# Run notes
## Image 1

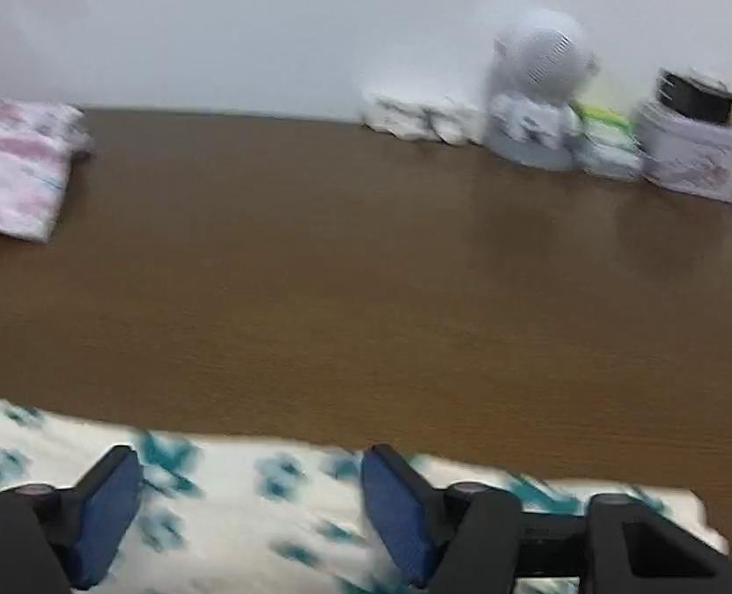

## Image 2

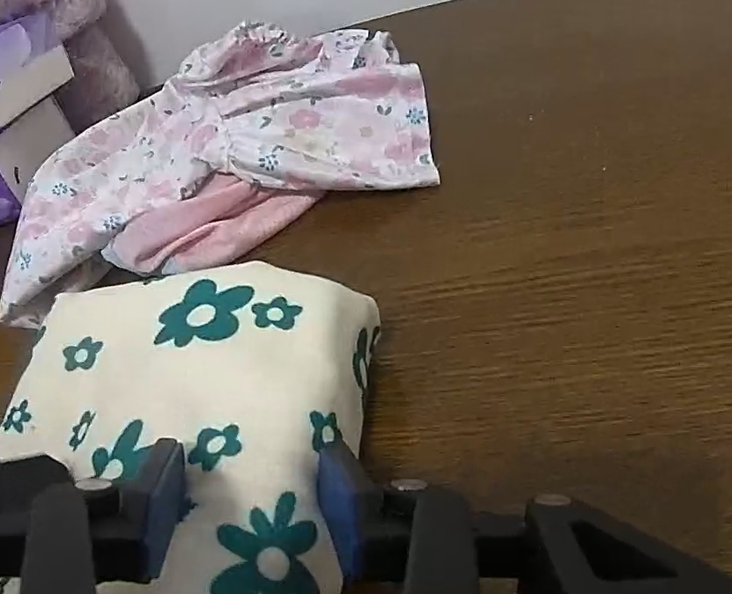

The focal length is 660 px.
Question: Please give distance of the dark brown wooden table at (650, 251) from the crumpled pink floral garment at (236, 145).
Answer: 20 cm

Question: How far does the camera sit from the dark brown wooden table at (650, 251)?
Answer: 24 cm

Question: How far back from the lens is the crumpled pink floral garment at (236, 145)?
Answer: 32 cm

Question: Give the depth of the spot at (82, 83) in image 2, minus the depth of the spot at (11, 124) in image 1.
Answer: 16 cm

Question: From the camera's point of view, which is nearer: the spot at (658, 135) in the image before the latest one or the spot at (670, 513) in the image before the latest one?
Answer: the spot at (670, 513) in the image before the latest one

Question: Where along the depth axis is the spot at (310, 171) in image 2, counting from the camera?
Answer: 31 cm

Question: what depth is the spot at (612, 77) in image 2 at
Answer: 35 cm

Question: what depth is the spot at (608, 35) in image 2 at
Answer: 39 cm

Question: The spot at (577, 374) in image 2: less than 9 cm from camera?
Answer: no

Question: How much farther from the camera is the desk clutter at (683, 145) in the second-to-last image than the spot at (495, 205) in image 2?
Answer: 24 cm

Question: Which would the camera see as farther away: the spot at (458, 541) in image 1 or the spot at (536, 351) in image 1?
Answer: the spot at (536, 351) in image 1

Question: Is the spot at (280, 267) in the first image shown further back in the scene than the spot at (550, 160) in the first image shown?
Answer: no

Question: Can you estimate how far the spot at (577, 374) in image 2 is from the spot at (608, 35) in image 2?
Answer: 28 cm

